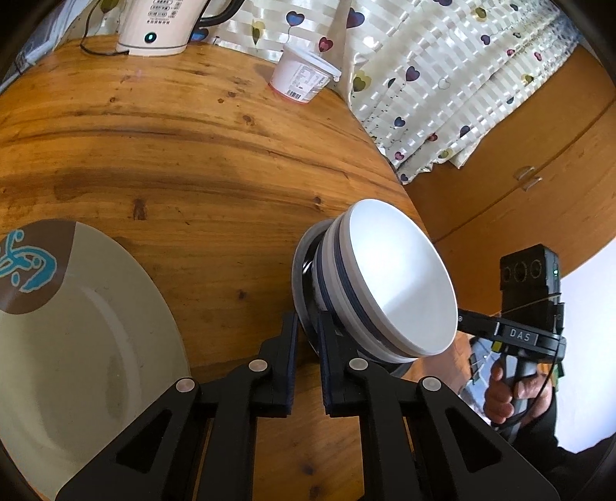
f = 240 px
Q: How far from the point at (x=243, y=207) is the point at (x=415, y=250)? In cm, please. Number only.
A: 14.0
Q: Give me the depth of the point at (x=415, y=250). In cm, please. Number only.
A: 16.2
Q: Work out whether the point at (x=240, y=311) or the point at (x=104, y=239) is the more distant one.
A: point at (x=240, y=311)
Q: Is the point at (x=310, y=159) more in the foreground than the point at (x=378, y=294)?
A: No.
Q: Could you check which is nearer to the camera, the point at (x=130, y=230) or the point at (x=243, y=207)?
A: point at (x=130, y=230)
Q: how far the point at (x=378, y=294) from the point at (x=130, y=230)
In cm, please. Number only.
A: 15.5
